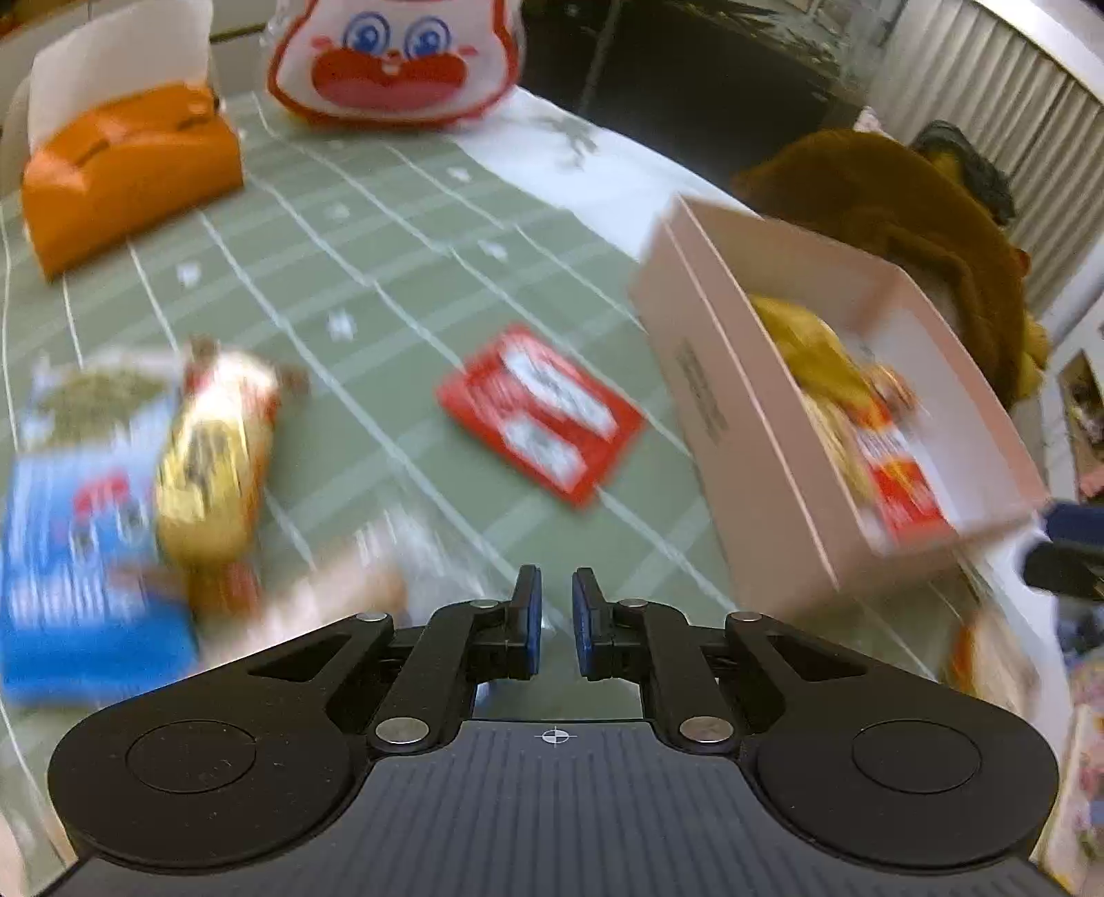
[request] Give me the width of the red packet @ (542, 412), please.
A: 73 mm B: 129 mm C: 227 mm
[reply] A
